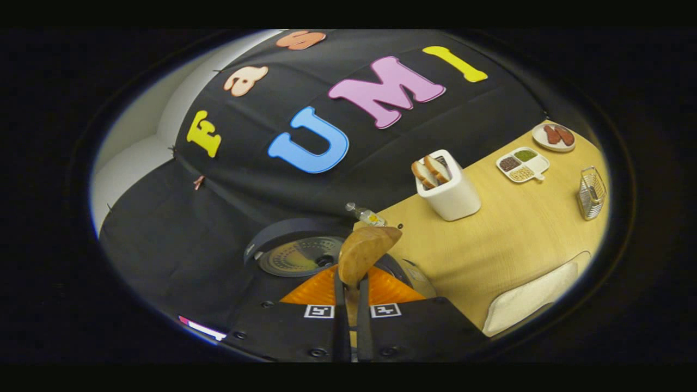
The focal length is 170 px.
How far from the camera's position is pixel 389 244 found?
11.0 centimetres

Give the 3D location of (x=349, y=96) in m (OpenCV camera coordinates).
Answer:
(0.001, -0.436, 0.425)

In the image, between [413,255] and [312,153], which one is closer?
[413,255]

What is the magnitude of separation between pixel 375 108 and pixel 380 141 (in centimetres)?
15.0

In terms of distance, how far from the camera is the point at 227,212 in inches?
27.55

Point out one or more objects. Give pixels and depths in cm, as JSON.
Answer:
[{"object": "wooden spoon", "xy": [366, 250], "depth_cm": 10.8}, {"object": "white chopstick holder", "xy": [452, 196], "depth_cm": 33.6}]

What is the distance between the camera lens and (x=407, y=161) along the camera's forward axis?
595 mm

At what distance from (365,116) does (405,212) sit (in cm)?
43.9

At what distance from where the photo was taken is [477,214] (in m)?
0.34

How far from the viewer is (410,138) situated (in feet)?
1.71

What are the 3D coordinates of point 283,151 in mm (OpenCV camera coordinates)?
(-277, -276, 617)

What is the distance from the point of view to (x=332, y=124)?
0.52 meters

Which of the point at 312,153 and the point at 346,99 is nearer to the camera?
the point at 346,99

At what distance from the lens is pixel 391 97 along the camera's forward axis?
0.41 m

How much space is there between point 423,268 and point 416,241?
0.12 meters

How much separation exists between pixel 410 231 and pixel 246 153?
798mm

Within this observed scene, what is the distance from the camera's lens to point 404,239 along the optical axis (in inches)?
20.89

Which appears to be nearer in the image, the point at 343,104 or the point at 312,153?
the point at 343,104
